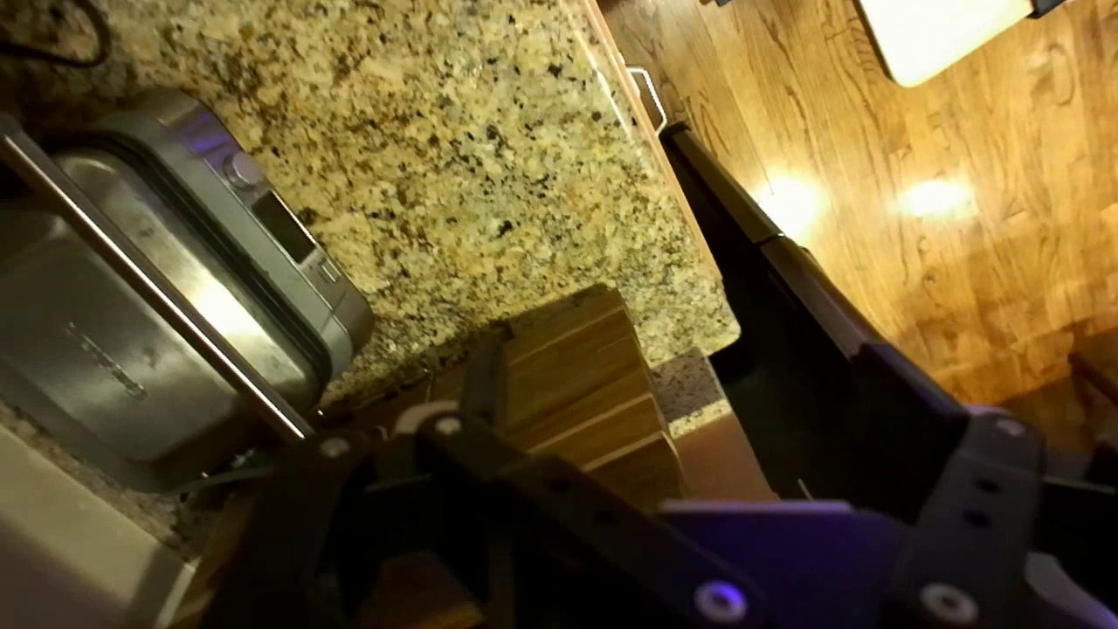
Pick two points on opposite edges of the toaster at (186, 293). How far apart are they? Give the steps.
Real size: about 35.2 cm
Endpoints: (186, 94), (186, 482)
Size in pixels = 482 - 94 = 388 px
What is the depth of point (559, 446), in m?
0.517
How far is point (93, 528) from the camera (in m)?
0.641
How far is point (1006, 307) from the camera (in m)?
1.912
